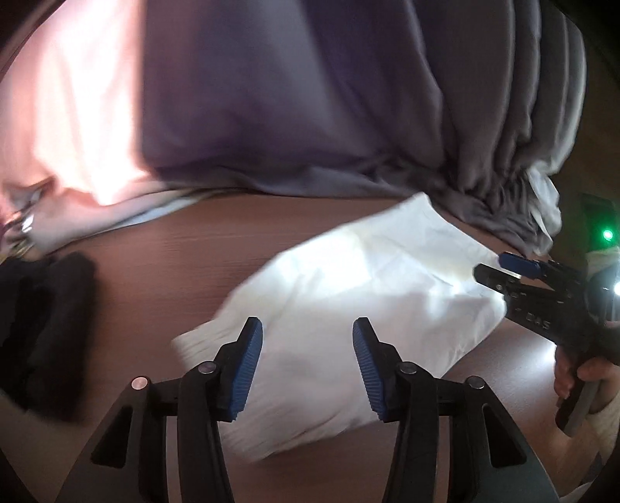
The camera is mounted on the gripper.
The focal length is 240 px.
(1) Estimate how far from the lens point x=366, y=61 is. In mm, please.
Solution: about 228 millimeters
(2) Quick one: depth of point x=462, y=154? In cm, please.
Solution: about 29.8 centimeters
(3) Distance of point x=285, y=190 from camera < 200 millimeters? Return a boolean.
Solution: false
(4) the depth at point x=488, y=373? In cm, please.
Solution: about 18.1 centimeters
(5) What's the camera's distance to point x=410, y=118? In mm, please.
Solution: about 282 millimeters
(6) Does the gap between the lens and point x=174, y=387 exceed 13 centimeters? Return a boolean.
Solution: false
